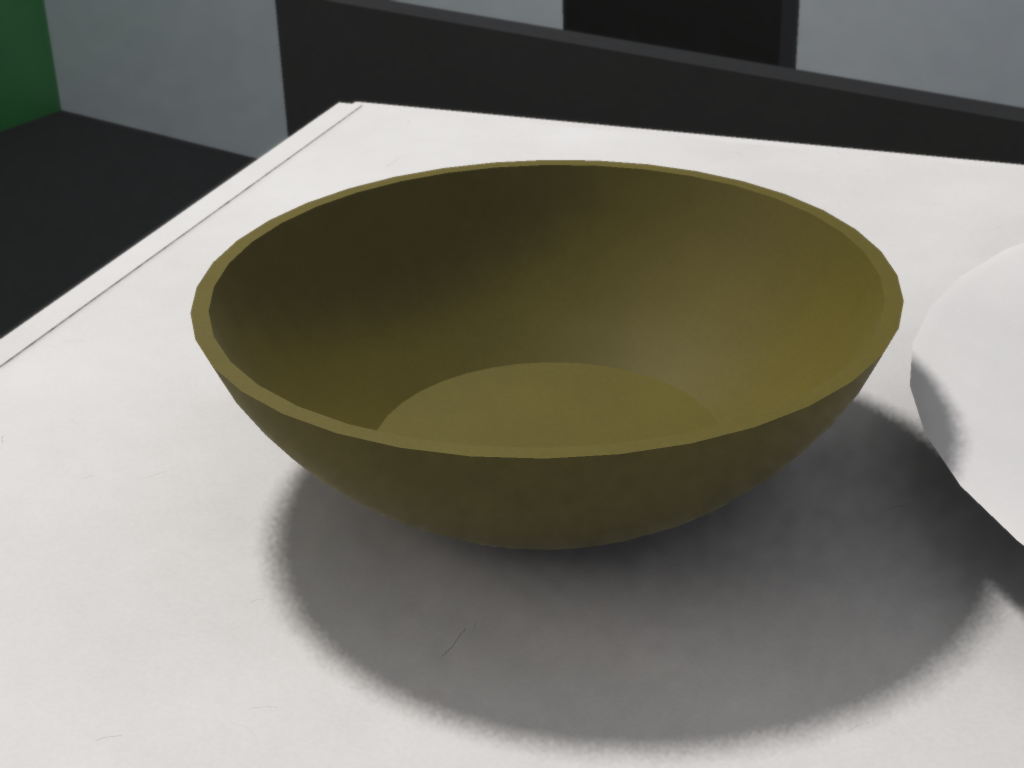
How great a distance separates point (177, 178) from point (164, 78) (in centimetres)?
32.6

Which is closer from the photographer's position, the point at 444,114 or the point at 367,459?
the point at 367,459

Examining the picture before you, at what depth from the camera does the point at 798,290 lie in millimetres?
305

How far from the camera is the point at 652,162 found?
1.430ft

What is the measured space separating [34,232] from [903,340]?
3.333 m

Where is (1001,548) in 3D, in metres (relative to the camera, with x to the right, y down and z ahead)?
(0.080, 0.027, 0.271)

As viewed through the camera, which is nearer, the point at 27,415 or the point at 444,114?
the point at 27,415

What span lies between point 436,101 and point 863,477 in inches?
28.47

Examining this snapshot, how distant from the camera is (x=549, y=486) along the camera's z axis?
23.5cm

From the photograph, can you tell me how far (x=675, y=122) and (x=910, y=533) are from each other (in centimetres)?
63.5

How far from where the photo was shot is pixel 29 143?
398.0 cm

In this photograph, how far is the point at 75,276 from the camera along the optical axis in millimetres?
3266

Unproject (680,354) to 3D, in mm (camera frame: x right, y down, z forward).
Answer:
(33, -6, 319)

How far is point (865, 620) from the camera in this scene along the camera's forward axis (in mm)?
255

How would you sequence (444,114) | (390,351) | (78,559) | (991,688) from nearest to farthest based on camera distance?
(991,688) < (78,559) < (390,351) < (444,114)

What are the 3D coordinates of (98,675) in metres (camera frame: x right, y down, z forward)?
(-0.062, 0.044, 0.248)

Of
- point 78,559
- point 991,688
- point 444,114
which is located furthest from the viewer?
point 444,114

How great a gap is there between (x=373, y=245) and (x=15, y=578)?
96 mm

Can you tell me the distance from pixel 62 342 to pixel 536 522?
0.480ft

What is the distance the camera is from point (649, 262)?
0.329 m

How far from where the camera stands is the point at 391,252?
0.326 m

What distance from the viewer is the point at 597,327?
328 mm
